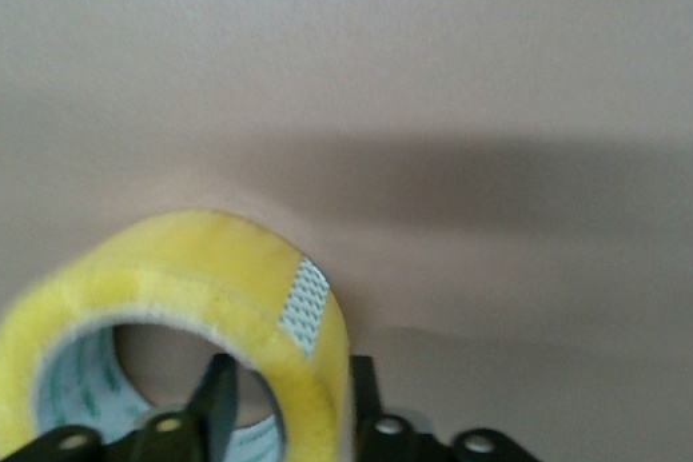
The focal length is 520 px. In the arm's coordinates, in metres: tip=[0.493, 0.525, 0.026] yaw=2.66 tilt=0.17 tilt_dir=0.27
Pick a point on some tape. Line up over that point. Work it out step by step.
Tape: at (206, 273)
Going straight down, the gripper lands at: (295, 386)
Error right in the image ≈ -0.020 m
Error up in the image ≈ 0.045 m
Image right, in the arm's axes = (cos(yaw), sin(yaw)) = (cos(2.66), sin(2.66)) = (-0.886, 0.463)
Image up, in the arm's axes = (-sin(yaw), cos(yaw)) = (-0.463, -0.886)
Move = error right × image right + error up × image up = -0.020 × (-0.886, 0.463) + 0.045 × (-0.463, -0.886) = (-0.003, -0.049) m
Goal = tip + move = (0.493, 0.525) + (-0.003, -0.049) = (0.490, 0.476) m
Distance to move = √((-0.003)² + (-0.049)²) = 0.049 m
Already lined up (within 0.02 m)? 0.049 ≥ 0.02, so no
